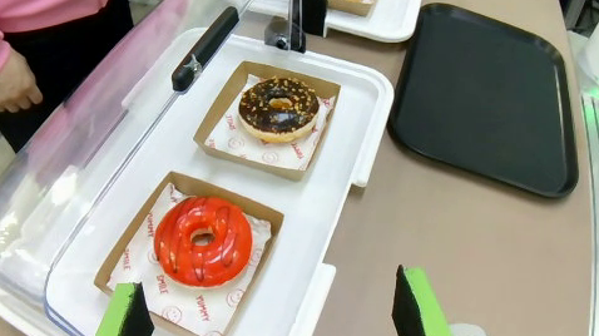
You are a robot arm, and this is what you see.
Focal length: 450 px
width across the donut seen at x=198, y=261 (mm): 90
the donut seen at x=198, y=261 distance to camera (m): 0.400
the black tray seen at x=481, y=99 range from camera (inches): 22.1
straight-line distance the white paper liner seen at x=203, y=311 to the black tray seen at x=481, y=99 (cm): 45.8
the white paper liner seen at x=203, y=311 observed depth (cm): 40.3
